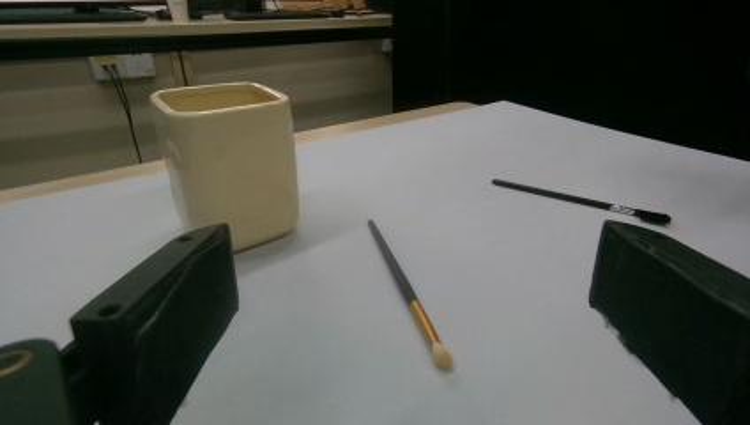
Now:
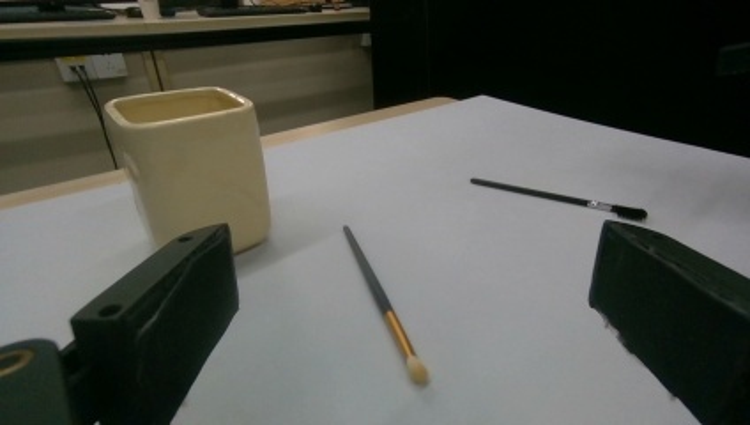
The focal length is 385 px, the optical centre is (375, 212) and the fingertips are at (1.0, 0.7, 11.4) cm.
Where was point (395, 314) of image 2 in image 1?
[420, 303]
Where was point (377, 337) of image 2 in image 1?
[403, 325]
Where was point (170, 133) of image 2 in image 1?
[211, 123]
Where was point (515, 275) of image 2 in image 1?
[536, 272]
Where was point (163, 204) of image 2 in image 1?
[202, 191]
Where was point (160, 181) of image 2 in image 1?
[199, 169]
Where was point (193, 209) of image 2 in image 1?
[229, 197]
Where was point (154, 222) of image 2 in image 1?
[191, 208]
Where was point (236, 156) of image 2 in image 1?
[271, 148]
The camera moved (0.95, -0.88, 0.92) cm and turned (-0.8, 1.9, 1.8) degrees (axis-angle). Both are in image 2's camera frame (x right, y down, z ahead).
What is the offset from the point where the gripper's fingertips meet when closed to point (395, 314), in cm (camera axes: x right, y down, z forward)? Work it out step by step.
Match in image 1: (420, 303)
Lens distortion: small
With the camera's turn undone = (420, 303) rotated by (0.8, -1.9, -1.8) degrees = (410, 296)
Shift in y = 296 − 314 = -18 px
Pixels from centre = 296 − 212 = 84 px
Depth = (focal length × move down − pixels from centre × move ahead) ÷ shift = (385 × (-0.88) − 84 × 0.92) ÷ (-18) = (-338.8 − 77.28) ÷ (-18) = -416.08 ÷ (-18) = 23.1 cm
Right of the camera = (x − centre x) × depth ÷ focal length = (395 − 375) × 23.1 ÷ 385 = 1.2 cm
Down from the camera = (y − centre y) × depth ÷ focal length = (314 − 212) × 23.1 ÷ 385 = 6.1 cm
Offset = (right, down, depth) − fingertips = (1.2, 6.1, 23.1) − (1.0, 0.7, 11.4) = (0.2, 5.4, 11.7) cm
Between the fingers? no
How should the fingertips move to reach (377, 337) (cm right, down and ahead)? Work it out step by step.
Match in image 1: (403, 325)
Lens distortion: small
With the camera's turn undone = (403, 325) rotated by (0.8, -1.9, -1.8) degrees = (394, 318)
Shift in y = 318 − 337 = -19 px
Pixels from centre = 318 − 212 = 106 px
Depth = (focal length × move down − pixels from centre × move ahead) ÷ shift = (385 × (-0.88) − 106 × 0.92) ÷ (-19) = (-338.8 − 97.52) ÷ (-19) = -436.32 ÷ (-19) = 23.0 cm
Right of the camera = (x − centre x) × depth ÷ focal length = (377 − 375) × 23.0 ÷ 385 = 0.1 cm
Down from the camera = (y − centre y) × depth ÷ focal length = (337 − 212) × 23.0 ÷ 385 = 7.5 cm
Offset = (right, down, depth) − fingertips = (0.1, 7.5, 23.0) − (1.0, 0.7, 11.4) = (-0.9, 6.8, 11.6) cm
Between the fingers? no
